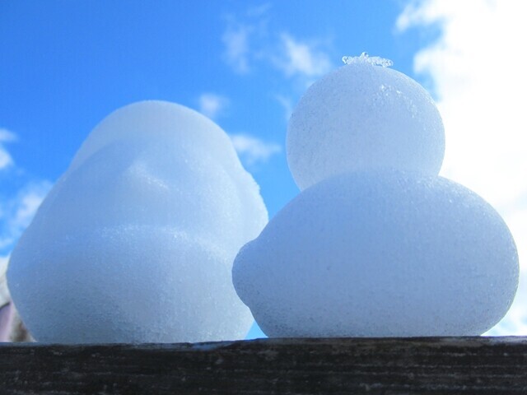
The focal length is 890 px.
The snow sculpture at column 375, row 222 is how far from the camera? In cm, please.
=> 27.7
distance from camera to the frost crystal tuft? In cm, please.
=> 35.2
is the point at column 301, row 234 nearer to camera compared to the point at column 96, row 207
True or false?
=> true
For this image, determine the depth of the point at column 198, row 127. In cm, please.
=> 37.6
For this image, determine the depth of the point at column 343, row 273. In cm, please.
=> 27.4
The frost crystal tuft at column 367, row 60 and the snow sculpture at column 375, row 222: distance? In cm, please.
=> 9.8
